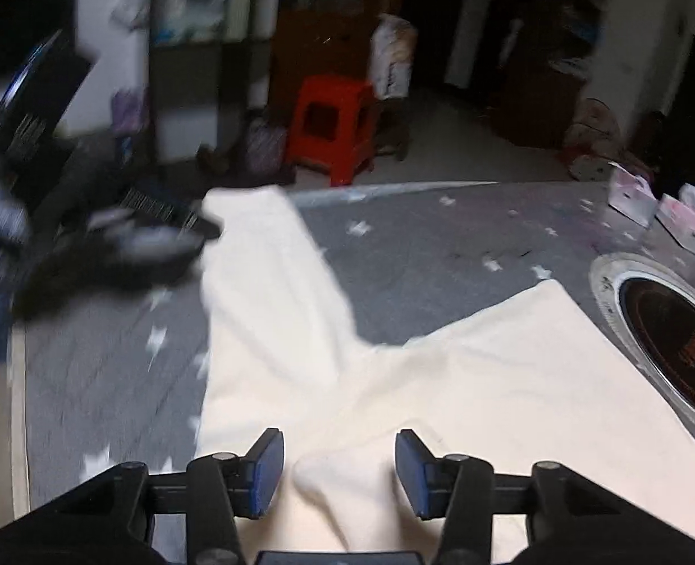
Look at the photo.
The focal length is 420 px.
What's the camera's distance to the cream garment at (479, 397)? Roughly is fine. roughly 23 centimeters
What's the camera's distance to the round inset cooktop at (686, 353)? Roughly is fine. roughly 34 centimeters
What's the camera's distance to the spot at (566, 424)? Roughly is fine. roughly 23 centimeters
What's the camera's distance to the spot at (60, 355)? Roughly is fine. roughly 21 centimeters
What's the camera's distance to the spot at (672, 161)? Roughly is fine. roughly 327 centimeters
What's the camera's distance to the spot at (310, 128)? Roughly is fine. roughly 193 centimeters
